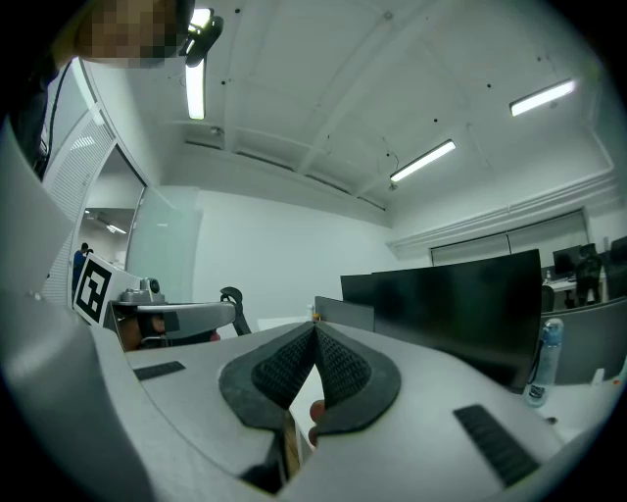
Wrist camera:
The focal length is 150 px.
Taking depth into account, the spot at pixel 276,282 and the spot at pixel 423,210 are 3.47 metres apart.
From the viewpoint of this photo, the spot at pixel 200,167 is 1.98 metres away.
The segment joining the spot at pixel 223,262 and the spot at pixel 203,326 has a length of 2.11 metres.
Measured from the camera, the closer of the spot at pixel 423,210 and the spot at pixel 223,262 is the spot at pixel 223,262.
